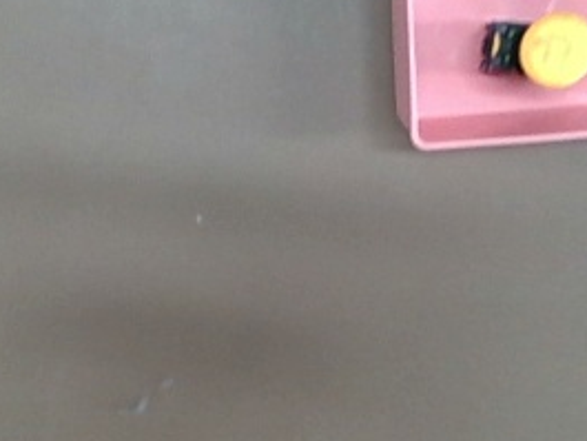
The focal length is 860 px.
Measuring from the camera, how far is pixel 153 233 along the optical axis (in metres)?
0.546

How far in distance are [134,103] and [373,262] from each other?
18.4 centimetres

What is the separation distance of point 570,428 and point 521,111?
21.5cm

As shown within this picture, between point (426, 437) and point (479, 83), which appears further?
point (426, 437)

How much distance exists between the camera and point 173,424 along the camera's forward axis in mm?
572

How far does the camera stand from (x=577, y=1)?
543 millimetres

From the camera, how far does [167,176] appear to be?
540 mm

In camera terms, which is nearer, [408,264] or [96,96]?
[96,96]

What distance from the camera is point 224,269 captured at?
0.555 metres

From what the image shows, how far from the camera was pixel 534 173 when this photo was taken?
1.853ft

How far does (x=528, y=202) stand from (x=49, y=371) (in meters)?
0.328

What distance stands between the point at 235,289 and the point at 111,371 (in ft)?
0.326

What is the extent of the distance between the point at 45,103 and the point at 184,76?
89 millimetres

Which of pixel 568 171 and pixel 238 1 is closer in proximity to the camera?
pixel 238 1

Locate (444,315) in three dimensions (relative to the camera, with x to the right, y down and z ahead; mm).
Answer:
(95, 62, 577)

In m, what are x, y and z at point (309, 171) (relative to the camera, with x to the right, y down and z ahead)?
(0.008, -0.031, 0.549)

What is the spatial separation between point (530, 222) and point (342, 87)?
149 millimetres

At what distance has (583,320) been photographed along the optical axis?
58.7 cm

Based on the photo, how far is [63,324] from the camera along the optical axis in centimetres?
55.1

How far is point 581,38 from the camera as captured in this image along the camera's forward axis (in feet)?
1.536

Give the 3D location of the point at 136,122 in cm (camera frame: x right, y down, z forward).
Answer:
(-9.9, -6.1, 53.1)
